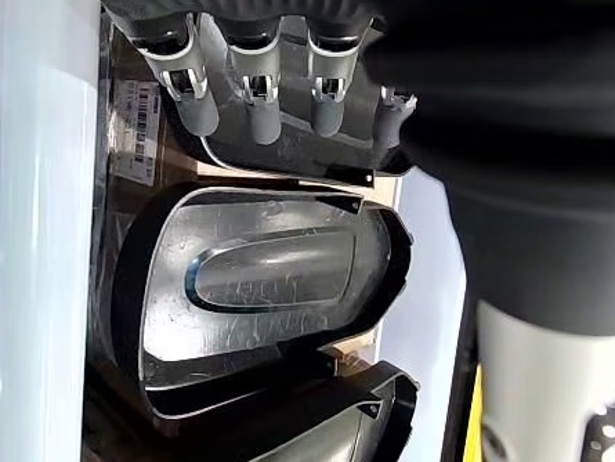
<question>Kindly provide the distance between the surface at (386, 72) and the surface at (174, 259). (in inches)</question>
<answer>8.2 inches</answer>
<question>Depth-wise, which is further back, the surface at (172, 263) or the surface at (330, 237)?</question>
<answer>The surface at (330, 237)</answer>
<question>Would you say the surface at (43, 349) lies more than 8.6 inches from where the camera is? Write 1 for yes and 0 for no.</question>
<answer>0</answer>
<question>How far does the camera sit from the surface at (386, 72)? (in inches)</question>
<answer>2.5 inches</answer>
